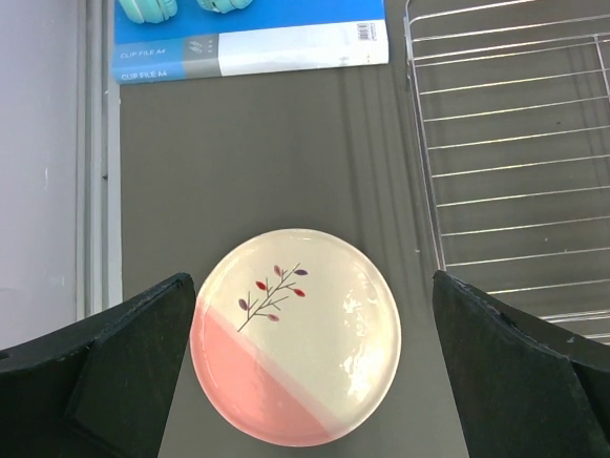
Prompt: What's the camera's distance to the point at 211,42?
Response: 463 mm

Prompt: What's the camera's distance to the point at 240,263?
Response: 425 mm

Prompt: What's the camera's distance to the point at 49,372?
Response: 70 mm

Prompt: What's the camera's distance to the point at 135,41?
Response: 473 mm

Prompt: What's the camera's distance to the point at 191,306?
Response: 149 mm

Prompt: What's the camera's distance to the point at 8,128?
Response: 417 mm

